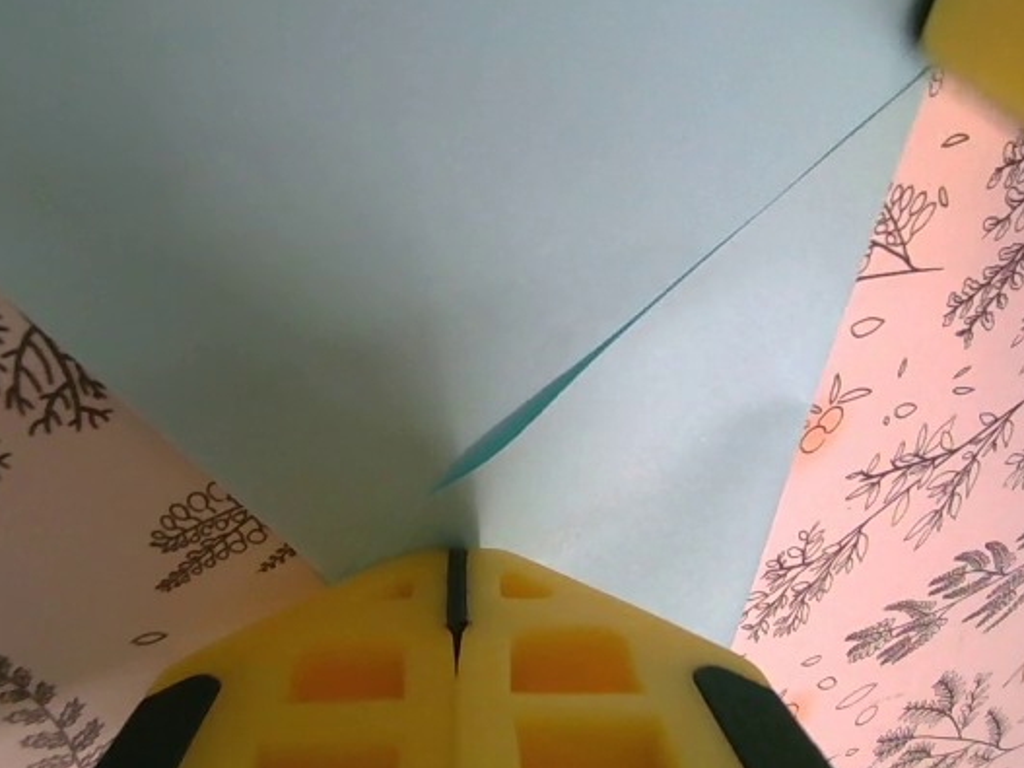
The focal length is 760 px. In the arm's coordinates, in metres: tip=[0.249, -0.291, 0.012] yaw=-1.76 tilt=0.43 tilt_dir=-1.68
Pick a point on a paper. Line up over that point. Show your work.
Paper: at (298, 133)
Where the gripper would land: (452, 581)
Error right in the image ≈ -0.015 m
Error up in the image ≈ 0.057 m
Image right, in the arm's axes = (cos(yaw), sin(yaw)) = (cos(-1.76), sin(-1.76)) = (-0.188, -0.982)
Image up, in the arm's axes = (-sin(yaw), cos(yaw)) = (0.982, -0.188)
Move = error right * image right + error up * image up = -0.015 * (-0.188, -0.982) + 0.057 * (0.982, -0.188) = (0.059, 0.004) m
Target = tip + move = (0.249, -0.291) + (0.059, 0.004) = (0.308, -0.287) m
Length of the move = sqrt(0.059^2 + 0.004^2) = 0.059 m
Lined up before the move (within 0.02 m)? 0.059 >= 0.02, so no
